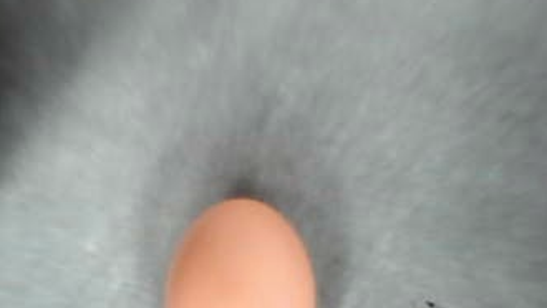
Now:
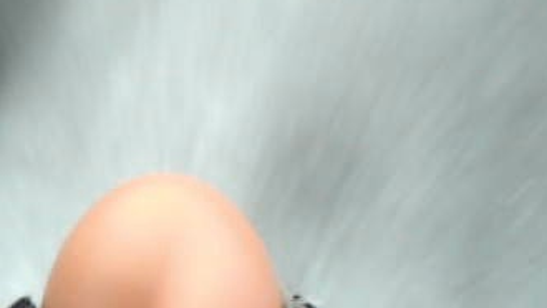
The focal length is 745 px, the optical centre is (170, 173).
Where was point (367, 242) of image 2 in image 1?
[430, 223]
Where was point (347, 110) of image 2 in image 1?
[416, 95]
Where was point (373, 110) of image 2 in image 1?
[443, 96]
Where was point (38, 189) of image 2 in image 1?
[114, 155]
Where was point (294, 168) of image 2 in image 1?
[361, 148]
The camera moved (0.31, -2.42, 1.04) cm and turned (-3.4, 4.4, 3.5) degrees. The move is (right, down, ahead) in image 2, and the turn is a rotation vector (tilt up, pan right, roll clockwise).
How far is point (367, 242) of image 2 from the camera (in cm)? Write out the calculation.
In image 1: (430, 223)
Lens distortion: small
Without the rotation = (430, 223) rotated by (3.4, -4.4, -3.5) degrees = (368, 164)
Parallax in y = 164 − 242 = -78 px
Pixels from centre = 164 − 173 = -9 px
Depth = (focal length × move down − pixels from centre × move ahead) / parallax = (745 × (-2.42) − (-9) × 1.04) / (-78) = (-1802.9 − (-9.36)) / (-78) = -1793.54 / (-78) = 23.0 cm
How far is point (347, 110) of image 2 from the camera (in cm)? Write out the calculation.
In image 1: (416, 95)
Lens distortion: small
Without the rotation = (416, 95) rotated by (3.4, -4.4, -3.5) degrees = (349, 39)
Parallax in y = 39 − 110 = -71 px
Pixels from centre = 39 − 173 = -134 px
Depth = (focal length × move down − pixels from centre × move ahead) / parallax = (745 × (-2.42) − (-134) × 1.04) / (-71) = (-1802.9 − (-139.36)) / (-71) = -1663.54 / (-71) = 23.4 cm
